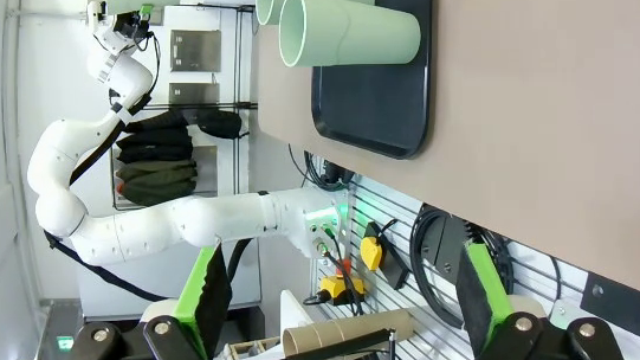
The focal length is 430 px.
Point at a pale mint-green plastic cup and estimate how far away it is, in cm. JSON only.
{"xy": [325, 30], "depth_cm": 44.9}
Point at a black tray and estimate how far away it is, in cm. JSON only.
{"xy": [370, 107], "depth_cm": 63.3}
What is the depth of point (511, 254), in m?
0.57
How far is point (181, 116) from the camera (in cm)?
393.7
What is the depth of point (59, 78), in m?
3.70
